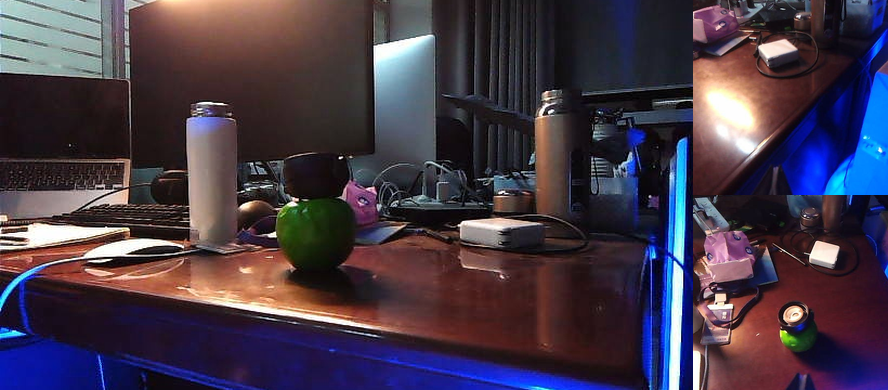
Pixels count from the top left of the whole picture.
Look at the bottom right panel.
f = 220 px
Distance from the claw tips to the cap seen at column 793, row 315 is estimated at 34.7 cm.
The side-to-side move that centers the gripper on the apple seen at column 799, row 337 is 4.4 cm to the left.
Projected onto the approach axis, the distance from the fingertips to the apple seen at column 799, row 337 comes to 28.5 cm.
